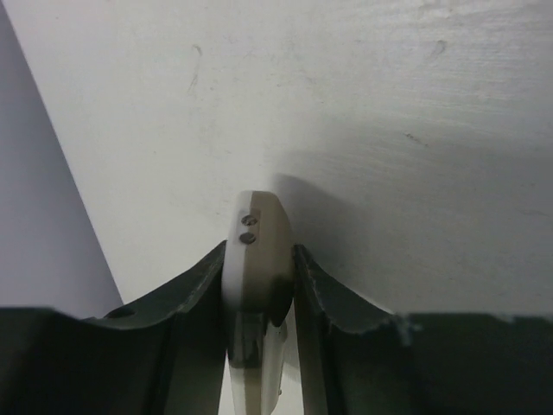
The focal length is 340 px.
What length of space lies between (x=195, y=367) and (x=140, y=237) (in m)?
0.205

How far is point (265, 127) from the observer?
0.442 ft

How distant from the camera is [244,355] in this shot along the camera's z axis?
0.109 meters

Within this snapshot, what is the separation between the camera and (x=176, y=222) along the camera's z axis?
0.216 m

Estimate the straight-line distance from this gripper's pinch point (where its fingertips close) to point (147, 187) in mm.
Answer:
111

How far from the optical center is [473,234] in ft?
0.332

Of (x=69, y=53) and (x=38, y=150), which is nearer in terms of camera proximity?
(x=69, y=53)

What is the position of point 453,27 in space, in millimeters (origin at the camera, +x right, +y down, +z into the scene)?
(44, -45, 82)

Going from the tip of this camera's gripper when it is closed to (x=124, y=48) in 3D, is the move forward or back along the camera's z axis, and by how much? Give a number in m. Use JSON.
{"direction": "forward", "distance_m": 0.021}

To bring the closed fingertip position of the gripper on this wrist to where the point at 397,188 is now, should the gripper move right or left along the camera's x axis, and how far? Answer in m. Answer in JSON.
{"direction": "right", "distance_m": 0.045}

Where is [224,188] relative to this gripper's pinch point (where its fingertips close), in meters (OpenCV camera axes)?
(-0.020, -0.028, 0.020)

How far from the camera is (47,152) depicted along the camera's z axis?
1.068 feet

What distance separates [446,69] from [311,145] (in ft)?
0.165

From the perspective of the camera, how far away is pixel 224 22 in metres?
0.125

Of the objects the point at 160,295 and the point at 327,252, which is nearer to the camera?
the point at 160,295

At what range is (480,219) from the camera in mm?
98

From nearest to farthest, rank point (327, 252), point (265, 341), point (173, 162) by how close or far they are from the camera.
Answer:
point (265, 341)
point (327, 252)
point (173, 162)

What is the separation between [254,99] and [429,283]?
93 millimetres

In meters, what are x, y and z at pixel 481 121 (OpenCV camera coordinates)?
(0.054, -0.023, 0.087)

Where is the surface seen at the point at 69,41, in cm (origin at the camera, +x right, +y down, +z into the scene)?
(-12.4, -10.3, 20.3)

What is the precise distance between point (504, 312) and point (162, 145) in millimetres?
172

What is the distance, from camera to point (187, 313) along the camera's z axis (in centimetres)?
7.5

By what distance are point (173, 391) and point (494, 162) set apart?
9.5 cm

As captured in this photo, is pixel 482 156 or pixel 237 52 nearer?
pixel 482 156

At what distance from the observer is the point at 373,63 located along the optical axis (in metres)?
0.098

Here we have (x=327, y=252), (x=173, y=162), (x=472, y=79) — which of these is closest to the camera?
(x=472, y=79)
